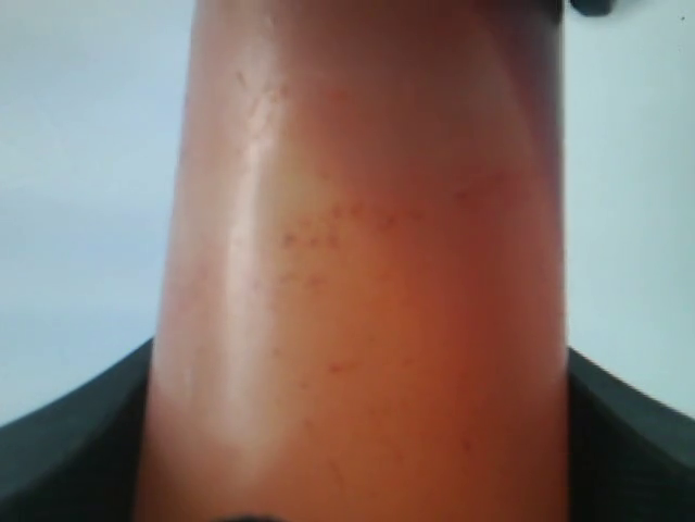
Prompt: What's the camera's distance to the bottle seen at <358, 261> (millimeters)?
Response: ~66 mm

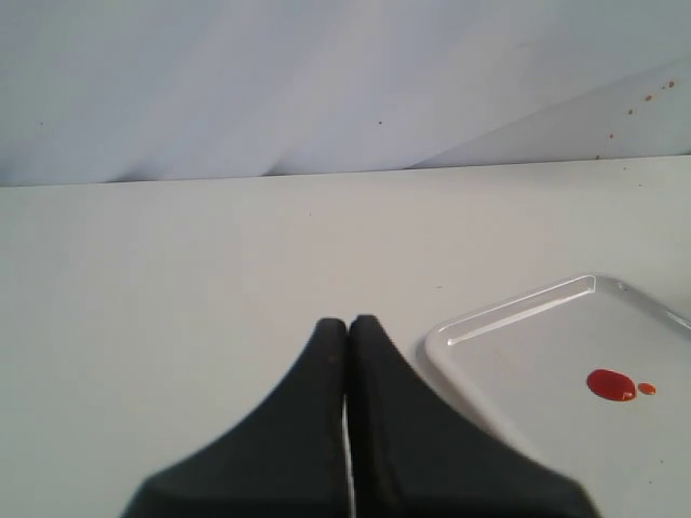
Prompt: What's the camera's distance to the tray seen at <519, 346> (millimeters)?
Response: ~403 mm

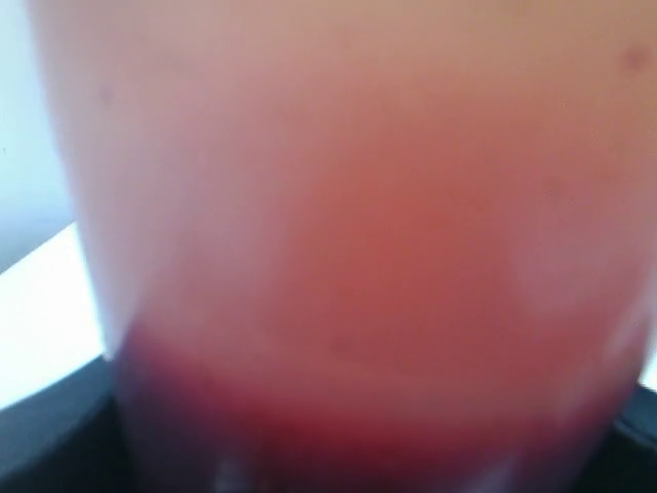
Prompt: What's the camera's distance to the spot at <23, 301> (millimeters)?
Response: ~333 mm

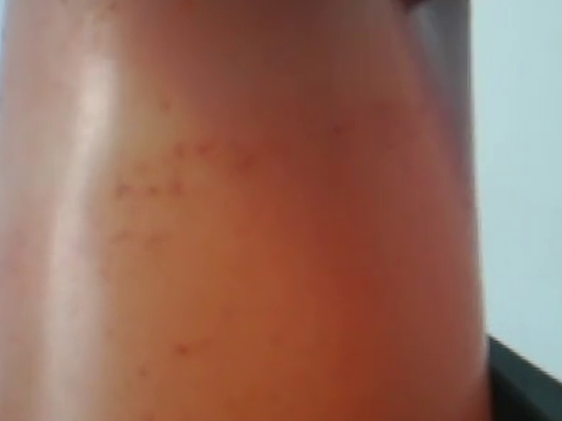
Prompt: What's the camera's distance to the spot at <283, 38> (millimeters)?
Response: ~77 mm

